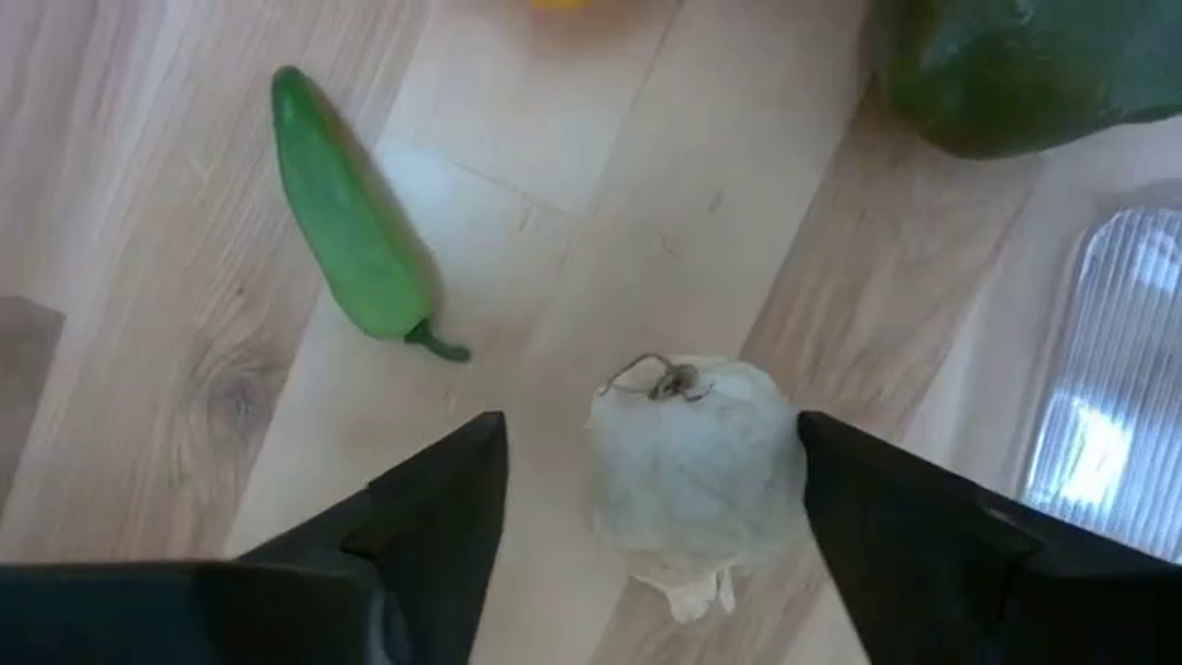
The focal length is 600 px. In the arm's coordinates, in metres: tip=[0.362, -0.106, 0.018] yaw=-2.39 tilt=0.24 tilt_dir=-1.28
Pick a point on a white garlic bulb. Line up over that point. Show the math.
White garlic bulb: pixel (699, 470)
Where the gripper would land: (652, 443)
Error right in the image ≈ 0.006 m
Error up in the image ≈ -0.002 m
Image right, in the arm's axes = (cos(yaw), sin(yaw)) = (cos(-2.39), sin(-2.39)) = (-0.731, -0.683)
Image up, in the arm's axes = (-sin(yaw), cos(yaw)) = (0.683, -0.731)
Move = error right * image right + error up * image up = 0.006 * (-0.731, -0.683) + (-0.002) * (0.683, -0.731) = (-0.006, -0.003) m
Target = tip + move = (0.362, -0.106) + (-0.006, -0.003) = (0.356, -0.109) m
Length of the move = sqrt((-0.006)^2 + (-0.003)^2) = 0.007 m
Lined up to begin with (within 0.02 m)? 0.007 < 0.02, so yes
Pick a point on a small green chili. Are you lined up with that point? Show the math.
Small green chili: pixel (351, 233)
Where the gripper would land: (652, 443)
Error right in the image ≈ -0.055 m
Error up in the image ≈ 0.038 m
Image right, in the arm's axes = (cos(yaw), sin(yaw)) = (cos(-2.39), sin(-2.39)) = (-0.731, -0.683)
Image up, in the arm's axes = (-sin(yaw), cos(yaw)) = (0.683, -0.731)
Move = error right * image right + error up * image up = -0.055 * (-0.731, -0.683) + 0.038 * (0.683, -0.731) = (0.066, 0.010) m
Target = tip + move = (0.362, -0.106) + (0.066, 0.010) = (0.428, -0.096) m
Length of the move = sqrt(0.066^2 + 0.010^2) = 0.067 m
Lined up (within 0.02 m)? 0.067 >= 0.02, so no
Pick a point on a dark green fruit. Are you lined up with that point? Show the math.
Dark green fruit: pixel (1016, 74)
Where the gripper would land: (652, 443)
Error right in the image ≈ 0.052 m
Error up in the image ≈ 0.061 m
Image right, in the arm's axes = (cos(yaw), sin(yaw)) = (cos(-2.39), sin(-2.39)) = (-0.731, -0.683)
Image up, in the arm's axes = (-sin(yaw), cos(yaw)) = (0.683, -0.731)
Move = error right * image right + error up * image up = 0.052 * (-0.731, -0.683) + 0.061 * (0.683, -0.731) = (0.004, -0.080) m
Target = tip + move = (0.362, -0.106) + (0.004, -0.080) = (0.366, -0.186) m
Length of the move = sqrt(0.004^2 + (-0.080)^2) = 0.080 m
Lined up (within 0.02 m)? 0.080 >= 0.02, so no
